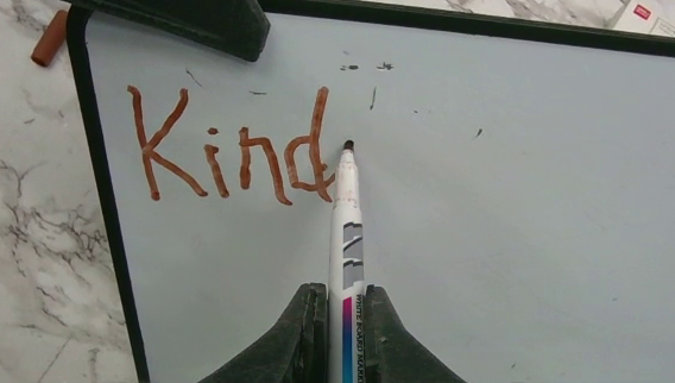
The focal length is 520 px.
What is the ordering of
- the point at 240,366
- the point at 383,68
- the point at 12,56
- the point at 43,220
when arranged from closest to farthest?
1. the point at 240,366
2. the point at 383,68
3. the point at 43,220
4. the point at 12,56

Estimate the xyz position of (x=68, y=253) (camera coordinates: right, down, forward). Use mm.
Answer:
(-163, 38, 318)

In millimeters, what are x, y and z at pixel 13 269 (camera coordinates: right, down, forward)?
(-192, 47, 311)

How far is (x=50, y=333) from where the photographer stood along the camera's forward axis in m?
0.30

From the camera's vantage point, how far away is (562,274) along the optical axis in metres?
0.22

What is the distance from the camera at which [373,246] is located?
21.5 cm

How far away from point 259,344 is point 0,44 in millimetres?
373

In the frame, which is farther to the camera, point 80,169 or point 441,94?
point 80,169

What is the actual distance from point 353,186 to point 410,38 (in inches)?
2.04

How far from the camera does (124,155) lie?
0.19m

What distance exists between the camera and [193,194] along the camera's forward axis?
0.20 metres

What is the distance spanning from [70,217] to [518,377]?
282mm

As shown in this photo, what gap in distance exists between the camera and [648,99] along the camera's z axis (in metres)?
0.18

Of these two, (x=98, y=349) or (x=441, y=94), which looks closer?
(x=441, y=94)

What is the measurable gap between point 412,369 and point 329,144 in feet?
0.39

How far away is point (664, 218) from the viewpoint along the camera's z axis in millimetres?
206

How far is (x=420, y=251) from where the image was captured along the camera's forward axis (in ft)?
0.71

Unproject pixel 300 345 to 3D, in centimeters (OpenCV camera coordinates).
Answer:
(-0.7, 2.9, 9.6)

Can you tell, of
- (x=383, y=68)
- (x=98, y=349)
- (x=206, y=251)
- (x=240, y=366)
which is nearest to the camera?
(x=240, y=366)

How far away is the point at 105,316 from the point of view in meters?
0.30

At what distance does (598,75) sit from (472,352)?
14.2cm

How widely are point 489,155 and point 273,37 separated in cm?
8.8

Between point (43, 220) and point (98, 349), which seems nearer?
point (98, 349)
